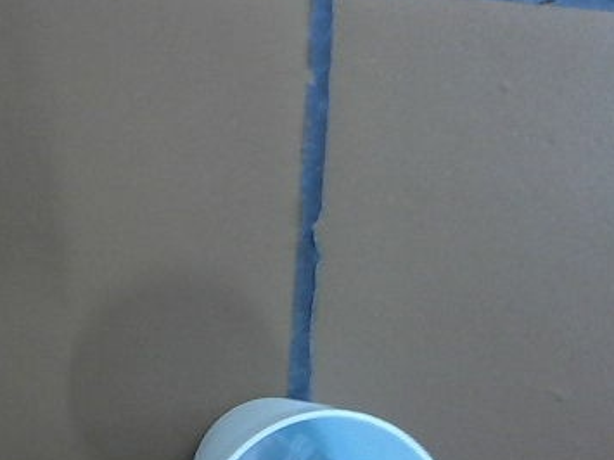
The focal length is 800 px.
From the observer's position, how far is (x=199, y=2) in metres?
0.310

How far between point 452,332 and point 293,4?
146mm

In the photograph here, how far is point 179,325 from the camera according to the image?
0.303 metres

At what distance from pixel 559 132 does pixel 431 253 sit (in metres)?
0.077

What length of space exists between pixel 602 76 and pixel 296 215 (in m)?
0.147

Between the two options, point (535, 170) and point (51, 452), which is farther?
point (535, 170)

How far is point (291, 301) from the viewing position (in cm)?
31.5

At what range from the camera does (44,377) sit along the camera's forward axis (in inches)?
11.41

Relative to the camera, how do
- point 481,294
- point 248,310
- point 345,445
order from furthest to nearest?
point 481,294
point 248,310
point 345,445

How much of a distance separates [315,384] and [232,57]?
0.131 meters

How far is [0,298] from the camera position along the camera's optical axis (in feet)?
0.941

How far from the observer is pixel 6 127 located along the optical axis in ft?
0.948

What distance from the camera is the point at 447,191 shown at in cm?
33.3

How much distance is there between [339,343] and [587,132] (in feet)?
0.454

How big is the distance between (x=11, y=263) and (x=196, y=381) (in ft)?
0.268

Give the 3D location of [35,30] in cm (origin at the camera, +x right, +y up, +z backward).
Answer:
(-10.3, 7.6, -29.3)

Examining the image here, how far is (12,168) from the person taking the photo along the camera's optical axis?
289mm

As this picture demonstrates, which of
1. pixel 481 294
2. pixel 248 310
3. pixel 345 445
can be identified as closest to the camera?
pixel 345 445

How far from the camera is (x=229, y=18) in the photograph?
0.312 meters

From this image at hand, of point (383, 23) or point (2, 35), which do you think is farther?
point (383, 23)

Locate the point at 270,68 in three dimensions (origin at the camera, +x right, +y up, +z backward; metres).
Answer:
(-0.014, 0.064, -0.316)

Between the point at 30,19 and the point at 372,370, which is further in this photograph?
the point at 372,370

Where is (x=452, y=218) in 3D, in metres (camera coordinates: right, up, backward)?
(0.058, 0.005, -0.334)
